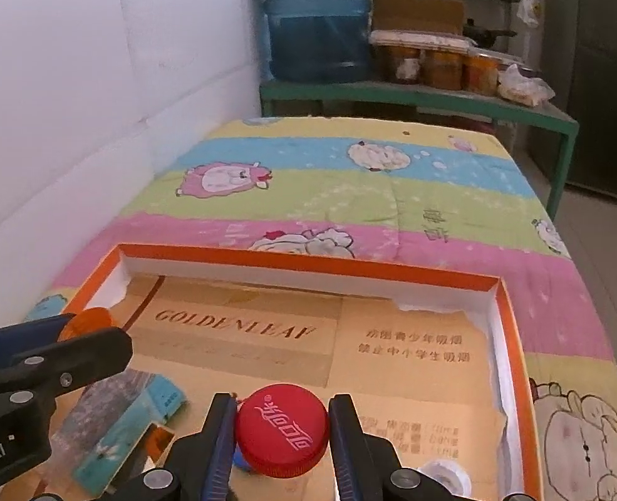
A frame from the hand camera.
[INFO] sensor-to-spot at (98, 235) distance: 377 millimetres
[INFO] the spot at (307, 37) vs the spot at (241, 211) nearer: the spot at (241, 211)
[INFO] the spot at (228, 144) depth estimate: 573 millimetres
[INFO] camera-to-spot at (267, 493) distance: 161 millimetres
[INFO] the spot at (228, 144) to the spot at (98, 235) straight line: 266 millimetres
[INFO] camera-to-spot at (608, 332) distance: 894 millimetres
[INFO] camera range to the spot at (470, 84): 867 millimetres
